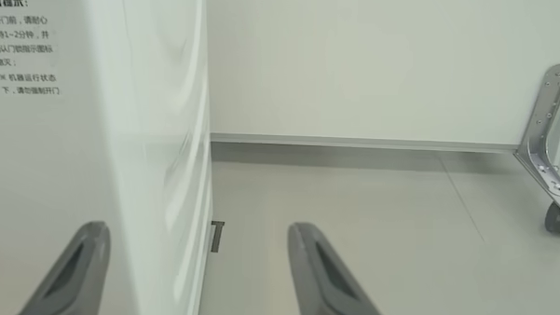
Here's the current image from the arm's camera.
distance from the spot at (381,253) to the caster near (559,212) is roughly 302 mm
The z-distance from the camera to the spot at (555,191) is 886 mm.
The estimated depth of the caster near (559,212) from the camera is 852 mm.
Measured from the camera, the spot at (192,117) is 536 mm away.
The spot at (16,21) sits 198 mm from the camera.
